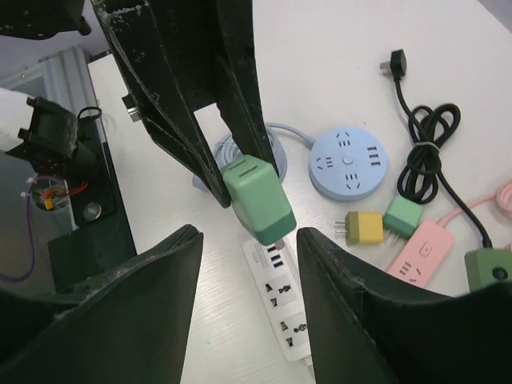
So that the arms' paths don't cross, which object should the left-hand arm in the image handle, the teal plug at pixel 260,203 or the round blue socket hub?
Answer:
The teal plug
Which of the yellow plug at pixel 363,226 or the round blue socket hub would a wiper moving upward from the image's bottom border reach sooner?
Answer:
The yellow plug
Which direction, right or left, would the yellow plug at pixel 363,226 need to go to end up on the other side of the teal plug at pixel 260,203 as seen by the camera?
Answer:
Left
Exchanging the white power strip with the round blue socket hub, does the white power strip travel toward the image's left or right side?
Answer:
Right
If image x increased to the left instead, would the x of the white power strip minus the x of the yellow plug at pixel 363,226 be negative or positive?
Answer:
Positive
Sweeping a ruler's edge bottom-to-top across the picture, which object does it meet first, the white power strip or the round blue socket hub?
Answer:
The white power strip
